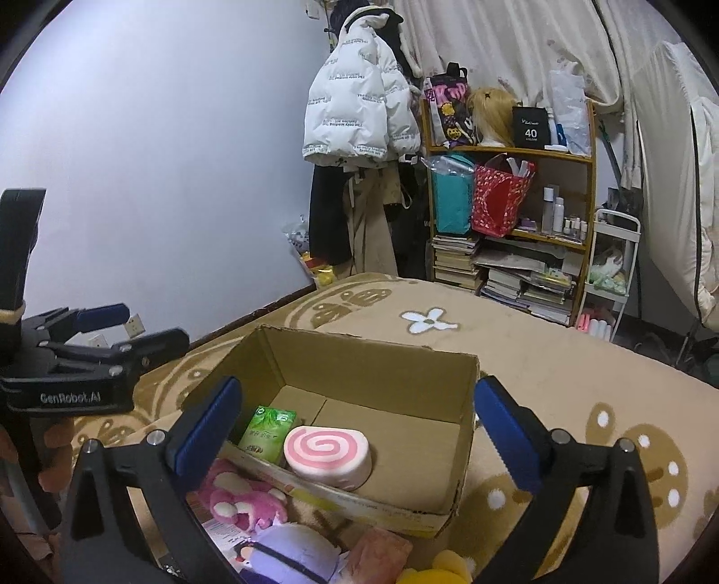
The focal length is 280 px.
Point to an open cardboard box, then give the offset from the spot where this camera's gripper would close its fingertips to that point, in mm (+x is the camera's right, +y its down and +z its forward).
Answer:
[360,359], offset (0, 26, 146)

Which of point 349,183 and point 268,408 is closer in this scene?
point 268,408

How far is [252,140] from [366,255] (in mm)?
766

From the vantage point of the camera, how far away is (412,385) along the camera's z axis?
26.8cm

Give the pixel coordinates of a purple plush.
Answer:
(288,553)

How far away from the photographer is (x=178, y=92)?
731mm

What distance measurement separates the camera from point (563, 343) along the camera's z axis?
36.9 cm

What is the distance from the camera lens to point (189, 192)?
94.2 centimetres

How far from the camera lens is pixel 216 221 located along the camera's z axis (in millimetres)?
1063

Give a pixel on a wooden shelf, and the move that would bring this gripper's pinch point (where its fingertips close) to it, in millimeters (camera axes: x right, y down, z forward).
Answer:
(539,154), offset (632, -538, 594)

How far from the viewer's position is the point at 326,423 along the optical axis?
0.304 metres

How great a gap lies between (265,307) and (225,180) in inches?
25.92

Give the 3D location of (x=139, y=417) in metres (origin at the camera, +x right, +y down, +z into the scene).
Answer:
(-0.362, 0.198, 0.319)

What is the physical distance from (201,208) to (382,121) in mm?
805

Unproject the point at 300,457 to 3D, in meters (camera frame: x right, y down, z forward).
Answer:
(-0.052, 0.143, 0.215)

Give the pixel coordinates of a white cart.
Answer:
(611, 269)

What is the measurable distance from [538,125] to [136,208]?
1556 mm

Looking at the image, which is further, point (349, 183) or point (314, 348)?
point (349, 183)

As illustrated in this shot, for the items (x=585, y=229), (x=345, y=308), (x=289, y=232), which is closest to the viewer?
(x=345, y=308)

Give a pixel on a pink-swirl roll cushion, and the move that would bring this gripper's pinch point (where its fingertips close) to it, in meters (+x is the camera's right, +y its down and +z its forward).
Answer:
(328, 456), offset (-0.028, 0.103, 0.085)

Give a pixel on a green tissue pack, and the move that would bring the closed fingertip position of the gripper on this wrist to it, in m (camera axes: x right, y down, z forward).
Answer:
[268,433], offset (-0.097, 0.107, 0.129)

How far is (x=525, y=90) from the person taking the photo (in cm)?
72.4

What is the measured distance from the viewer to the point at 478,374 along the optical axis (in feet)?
0.675
